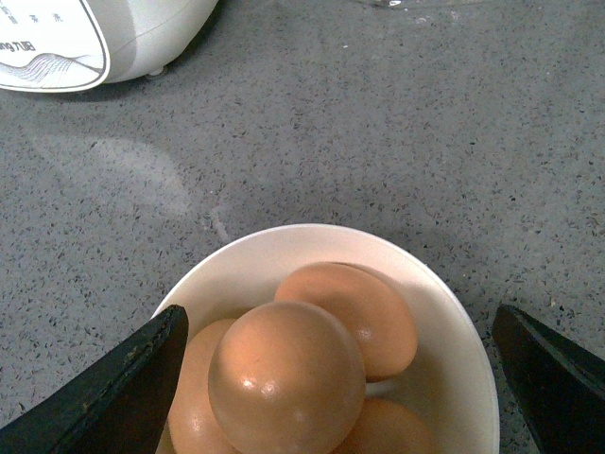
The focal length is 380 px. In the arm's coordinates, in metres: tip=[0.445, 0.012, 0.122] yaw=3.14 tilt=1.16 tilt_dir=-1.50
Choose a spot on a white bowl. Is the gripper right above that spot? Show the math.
White bowl: pixel (454, 359)
Spot straight below the gripper: (332, 316)
Error right in the picture ≈ 0.036 m
Error up in the picture ≈ -0.003 m
Picture right, in the arm's axes = (cos(yaw), sin(yaw)) = (cos(3.14), sin(3.14)) = (-1.000, 0.002)
Picture up, in the arm's axes = (-sin(yaw), cos(yaw)) = (-0.002, -1.000)
Move = error right · picture right + error up · picture up = 0.036 · (-1.000, 0.002) + (-0.003) · (-0.002, -1.000) = (-0.036, 0.003) m
Target = tip + move = (0.445, 0.012) + (-0.036, 0.003) = (0.409, 0.015) m
Length of the move = √((-0.036)² + 0.003²) = 0.036 m
Lined up (within 0.02 m)? 0.036 ≥ 0.02, so no
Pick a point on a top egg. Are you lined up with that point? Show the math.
Top egg: pixel (285, 379)
Spot straight below the gripper: (332, 316)
Error right in the picture ≈ -0.011 m
Error up in the picture ≈ -0.019 m
Picture right, in the arm's axes = (cos(yaw), sin(yaw)) = (cos(3.14), sin(3.14)) = (-1.000, 0.002)
Picture up, in the arm's axes = (-sin(yaw), cos(yaw)) = (-0.002, -1.000)
Move = error right · picture right + error up · picture up = -0.011 · (-1.000, 0.002) + (-0.019) · (-0.002, -1.000) = (0.011, 0.019) m
Target = tip + move = (0.445, 0.012) + (0.011, 0.019) = (0.456, 0.031) m
Length of the move = √(0.011² + 0.019²) = 0.022 m
Lined up (within 0.02 m)? 0.022 ≥ 0.02, so no
